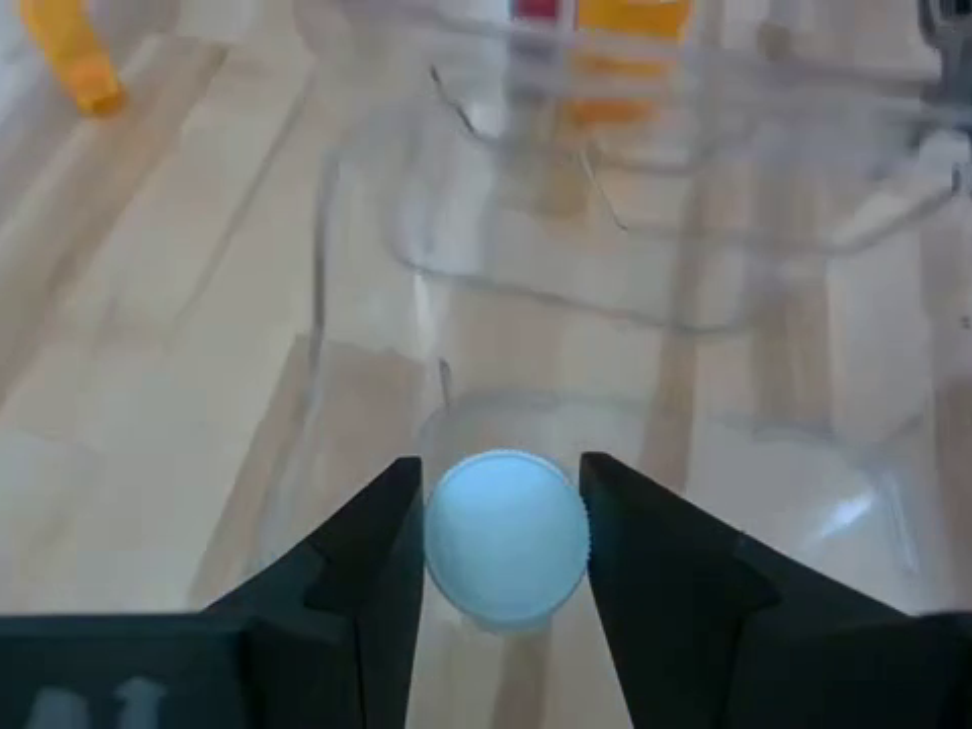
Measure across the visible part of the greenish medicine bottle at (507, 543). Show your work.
Physical size ≈ 2.6 cm
Edges: (507, 450), (507, 632)
Size in pixels = 632 − 450 = 182 px
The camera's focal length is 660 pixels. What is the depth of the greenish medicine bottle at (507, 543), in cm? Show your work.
Distance = focal length × physical size / size in pixels = 660 × 2.6 / 182 = 9.4 cm
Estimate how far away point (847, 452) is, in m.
0.203
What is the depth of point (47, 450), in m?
0.209
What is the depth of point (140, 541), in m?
0.194
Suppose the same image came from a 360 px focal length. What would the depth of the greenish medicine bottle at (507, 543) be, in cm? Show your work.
Distance = focal length × physical size / size in pixels = 360 × 2.6 / 182 = 5.1 cm
